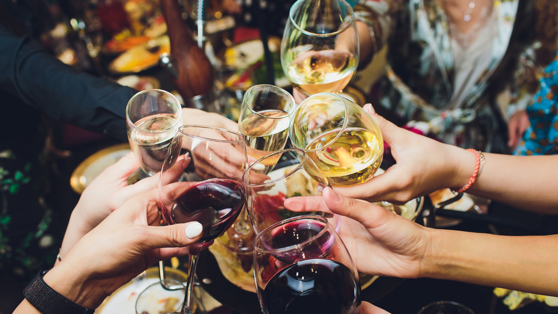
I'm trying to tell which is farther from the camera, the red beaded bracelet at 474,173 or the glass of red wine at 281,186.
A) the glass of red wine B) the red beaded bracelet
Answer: B) the red beaded bracelet
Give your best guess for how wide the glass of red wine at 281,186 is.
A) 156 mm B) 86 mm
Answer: B) 86 mm
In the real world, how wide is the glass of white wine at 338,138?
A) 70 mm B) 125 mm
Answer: A) 70 mm
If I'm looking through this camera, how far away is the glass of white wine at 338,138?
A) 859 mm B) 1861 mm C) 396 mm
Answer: C) 396 mm
